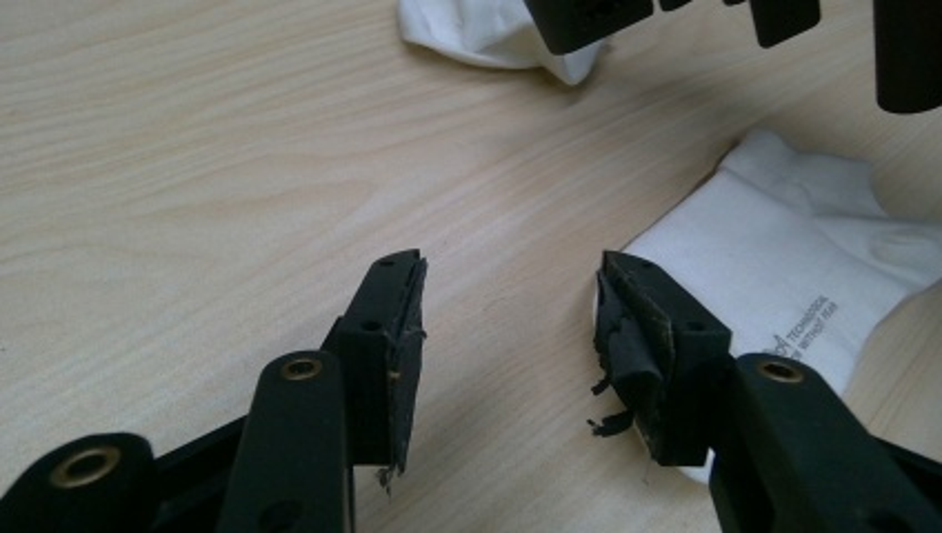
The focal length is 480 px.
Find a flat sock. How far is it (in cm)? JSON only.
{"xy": [778, 276], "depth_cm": 18.5}
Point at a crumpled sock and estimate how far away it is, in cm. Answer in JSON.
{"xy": [489, 34], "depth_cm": 20.5}
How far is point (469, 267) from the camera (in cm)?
15.8
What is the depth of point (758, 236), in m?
0.19
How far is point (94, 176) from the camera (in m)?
0.15
